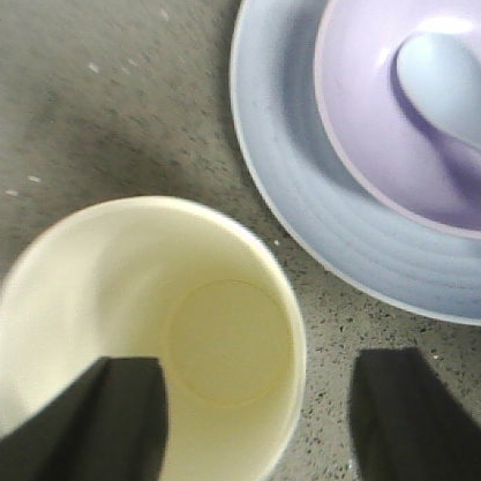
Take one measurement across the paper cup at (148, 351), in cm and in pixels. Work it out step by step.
True size ≈ 9.4 cm
Edges: (14, 265), (288, 440)
Apparent size = √((288 − 14)² + (440 − 265)²) = 325 px
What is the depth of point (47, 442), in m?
0.079
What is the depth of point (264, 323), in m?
0.269
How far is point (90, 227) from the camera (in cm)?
17.4
